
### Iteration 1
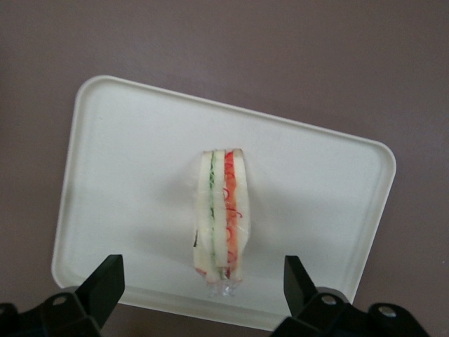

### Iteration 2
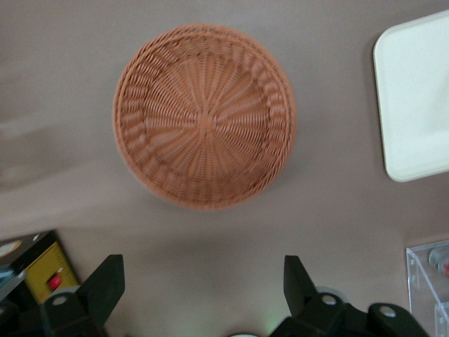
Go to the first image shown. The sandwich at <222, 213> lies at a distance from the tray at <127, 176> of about 13.1 cm.
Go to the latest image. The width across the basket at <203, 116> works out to 28.9 cm.
